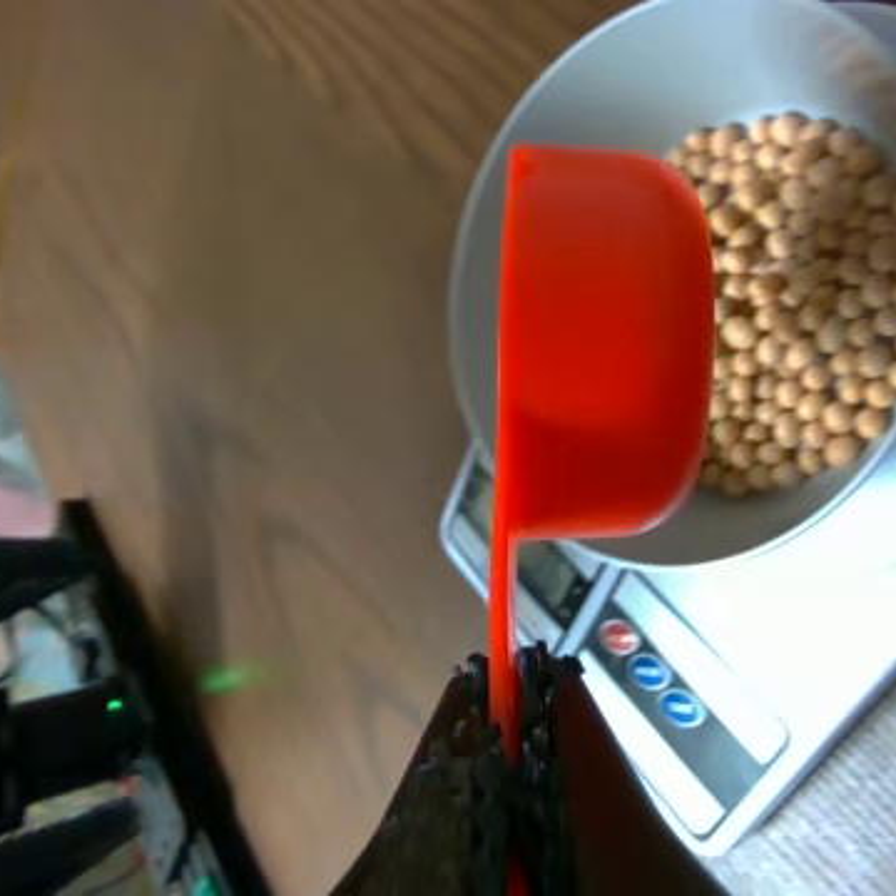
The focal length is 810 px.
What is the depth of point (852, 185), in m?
0.174
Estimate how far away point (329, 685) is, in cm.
40.3
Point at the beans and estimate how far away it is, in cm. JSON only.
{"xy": [812, 287], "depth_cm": 17.9}
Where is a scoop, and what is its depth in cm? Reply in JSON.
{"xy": [601, 337], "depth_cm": 10.0}
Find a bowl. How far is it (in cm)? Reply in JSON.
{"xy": [576, 125], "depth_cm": 19.5}
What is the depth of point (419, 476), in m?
0.352
